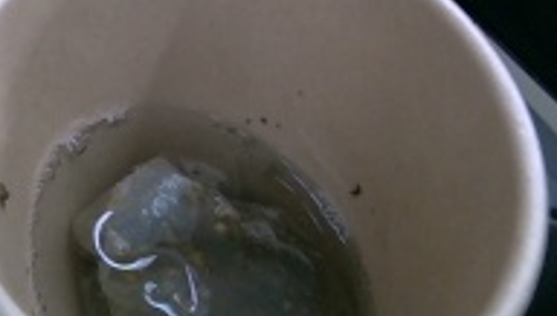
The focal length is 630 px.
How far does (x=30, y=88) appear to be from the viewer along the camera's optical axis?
0.290ft

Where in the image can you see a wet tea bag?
(190, 265)

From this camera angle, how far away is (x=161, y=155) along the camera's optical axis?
13.3 centimetres

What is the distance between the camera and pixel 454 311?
0.272ft

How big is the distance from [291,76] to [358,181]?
0.022 metres

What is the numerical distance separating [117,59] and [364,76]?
42mm

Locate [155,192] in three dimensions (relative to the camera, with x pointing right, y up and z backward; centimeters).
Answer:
(-2.4, -0.7, -12.1)

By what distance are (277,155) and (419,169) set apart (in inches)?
1.57

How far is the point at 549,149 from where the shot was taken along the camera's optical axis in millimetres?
1109

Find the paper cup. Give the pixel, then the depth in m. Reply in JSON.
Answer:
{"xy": [248, 169], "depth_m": 0.135}

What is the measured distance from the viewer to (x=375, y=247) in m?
0.114

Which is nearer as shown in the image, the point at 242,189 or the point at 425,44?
the point at 425,44

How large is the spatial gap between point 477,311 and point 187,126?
7.5 centimetres

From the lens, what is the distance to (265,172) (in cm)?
13.4

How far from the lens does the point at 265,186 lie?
13.4 cm

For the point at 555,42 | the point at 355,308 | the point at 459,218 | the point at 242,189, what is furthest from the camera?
the point at 555,42

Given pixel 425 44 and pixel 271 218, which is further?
pixel 271 218

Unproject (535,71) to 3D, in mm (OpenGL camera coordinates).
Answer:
(303, 108, -833)

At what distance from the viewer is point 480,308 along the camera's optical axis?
0.074 meters
